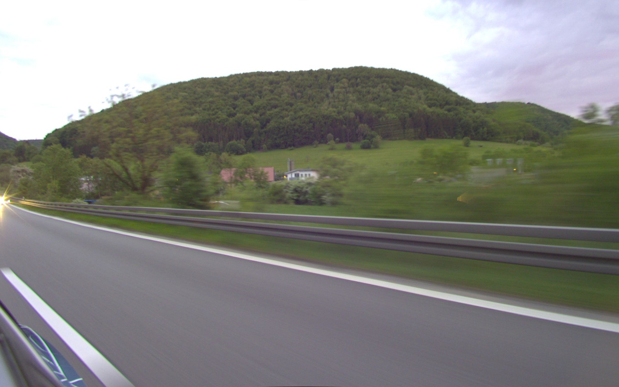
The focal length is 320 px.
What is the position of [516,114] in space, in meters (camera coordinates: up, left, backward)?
(3.09, -8.70, -13.18)

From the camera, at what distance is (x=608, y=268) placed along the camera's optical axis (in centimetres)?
408

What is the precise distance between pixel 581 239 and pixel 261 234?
6.38 metres

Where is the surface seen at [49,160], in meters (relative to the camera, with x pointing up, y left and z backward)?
(6.35, 51.89, -65.34)

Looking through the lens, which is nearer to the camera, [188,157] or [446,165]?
[188,157]

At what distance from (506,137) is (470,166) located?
2026 millimetres

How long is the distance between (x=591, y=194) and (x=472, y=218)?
249cm

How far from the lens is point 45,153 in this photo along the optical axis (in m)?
65.5

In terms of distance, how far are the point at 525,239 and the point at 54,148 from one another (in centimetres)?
8451

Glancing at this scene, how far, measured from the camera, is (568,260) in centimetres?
434

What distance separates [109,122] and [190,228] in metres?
23.3

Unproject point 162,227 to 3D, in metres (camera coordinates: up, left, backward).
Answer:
(-1.36, 5.62, -12.76)

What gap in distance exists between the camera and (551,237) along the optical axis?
184 inches

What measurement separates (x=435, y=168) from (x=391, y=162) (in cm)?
5671

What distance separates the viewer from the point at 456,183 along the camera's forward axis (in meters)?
9.37

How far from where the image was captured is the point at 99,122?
91.4 feet

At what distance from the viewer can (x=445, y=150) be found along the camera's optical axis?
5847cm

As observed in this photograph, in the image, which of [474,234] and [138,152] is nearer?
[474,234]

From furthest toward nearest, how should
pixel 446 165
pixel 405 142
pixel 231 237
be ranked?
1. pixel 446 165
2. pixel 405 142
3. pixel 231 237

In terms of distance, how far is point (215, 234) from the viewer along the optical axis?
34.1 feet

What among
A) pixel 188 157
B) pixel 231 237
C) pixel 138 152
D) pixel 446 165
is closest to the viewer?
pixel 231 237

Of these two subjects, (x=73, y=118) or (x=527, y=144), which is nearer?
(x=527, y=144)

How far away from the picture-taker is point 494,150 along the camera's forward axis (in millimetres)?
14807
